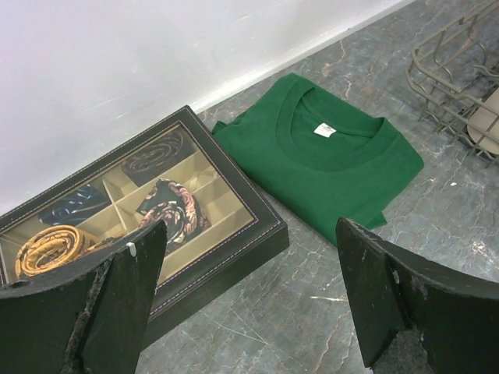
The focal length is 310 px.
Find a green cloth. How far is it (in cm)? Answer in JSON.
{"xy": [345, 174], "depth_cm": 42.5}
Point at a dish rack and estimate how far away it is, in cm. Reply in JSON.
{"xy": [453, 72], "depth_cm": 52.2}
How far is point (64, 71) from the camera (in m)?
0.42
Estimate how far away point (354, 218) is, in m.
0.40
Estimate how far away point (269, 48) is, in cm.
56.9
